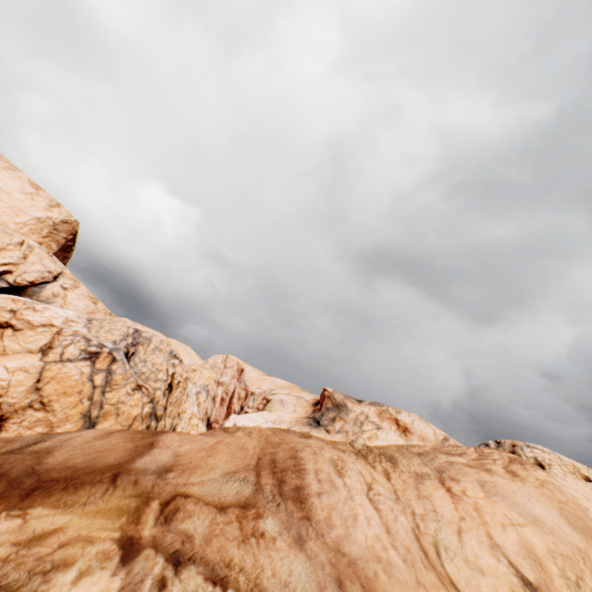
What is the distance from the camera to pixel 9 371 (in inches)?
939

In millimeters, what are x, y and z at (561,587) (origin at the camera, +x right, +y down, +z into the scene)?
(4390, 4818, 4887)

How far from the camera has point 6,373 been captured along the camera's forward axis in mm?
23641

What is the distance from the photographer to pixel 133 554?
138 inches

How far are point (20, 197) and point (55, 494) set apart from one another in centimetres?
6688

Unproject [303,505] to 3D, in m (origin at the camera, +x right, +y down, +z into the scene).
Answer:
(0.13, 3.54, 5.01)

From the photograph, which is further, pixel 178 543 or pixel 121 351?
pixel 121 351

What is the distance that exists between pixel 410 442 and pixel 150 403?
2895cm

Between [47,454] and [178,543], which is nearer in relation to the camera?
[178,543]

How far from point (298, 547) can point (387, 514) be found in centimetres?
228

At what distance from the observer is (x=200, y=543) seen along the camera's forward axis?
3795mm

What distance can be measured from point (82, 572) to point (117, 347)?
103ft

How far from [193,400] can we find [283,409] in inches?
564

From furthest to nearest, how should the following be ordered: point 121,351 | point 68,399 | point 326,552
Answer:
point 121,351 > point 68,399 > point 326,552

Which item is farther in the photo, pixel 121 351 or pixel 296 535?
pixel 121 351

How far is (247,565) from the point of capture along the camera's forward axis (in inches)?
137

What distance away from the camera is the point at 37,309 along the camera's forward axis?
27219 mm

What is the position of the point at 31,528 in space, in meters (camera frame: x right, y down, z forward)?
(-3.34, 2.94, 3.74)

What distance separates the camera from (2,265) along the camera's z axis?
87.8 ft

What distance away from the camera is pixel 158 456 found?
504 centimetres

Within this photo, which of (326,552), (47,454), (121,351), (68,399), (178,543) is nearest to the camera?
(178,543)

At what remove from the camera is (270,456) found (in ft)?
20.8

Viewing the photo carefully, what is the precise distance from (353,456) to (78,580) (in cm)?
676
